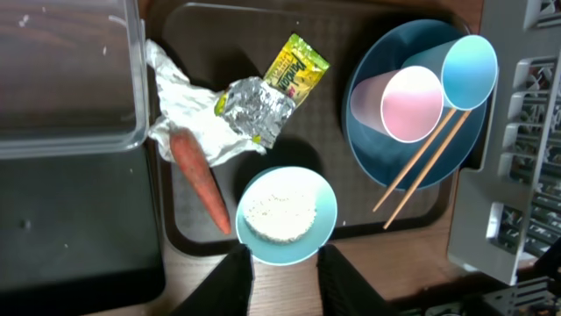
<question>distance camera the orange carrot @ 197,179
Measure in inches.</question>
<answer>Maybe 12 inches.</answer>
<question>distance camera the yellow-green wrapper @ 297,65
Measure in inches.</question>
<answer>Maybe 13 inches.</answer>
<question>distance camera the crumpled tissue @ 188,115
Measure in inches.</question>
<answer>Maybe 12 inches.</answer>
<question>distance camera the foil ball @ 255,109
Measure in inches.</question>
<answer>Maybe 12 inches.</answer>
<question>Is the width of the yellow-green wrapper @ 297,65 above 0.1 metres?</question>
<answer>No</answer>
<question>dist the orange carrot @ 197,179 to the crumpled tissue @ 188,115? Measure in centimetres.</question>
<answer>Roughly 7 centimetres in a straight line.</answer>
